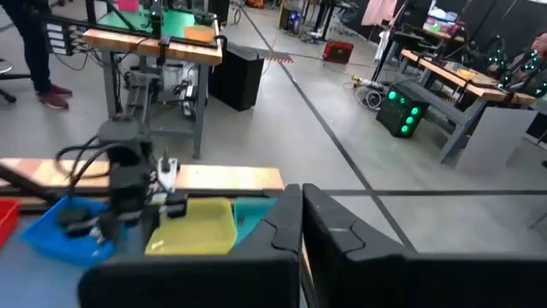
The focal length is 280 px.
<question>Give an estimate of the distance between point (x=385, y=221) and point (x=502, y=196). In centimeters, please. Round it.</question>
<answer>154 cm.</answer>
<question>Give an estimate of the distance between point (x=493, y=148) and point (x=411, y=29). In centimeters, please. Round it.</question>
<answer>176 cm.</answer>
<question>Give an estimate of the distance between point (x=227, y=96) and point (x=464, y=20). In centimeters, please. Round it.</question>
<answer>357 cm.</answer>
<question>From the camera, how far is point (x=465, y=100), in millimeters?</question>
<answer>2852 mm.</answer>
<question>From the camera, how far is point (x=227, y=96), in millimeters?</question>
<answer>2954 mm.</answer>
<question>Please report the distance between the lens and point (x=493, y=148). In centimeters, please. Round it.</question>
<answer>293 cm.</answer>
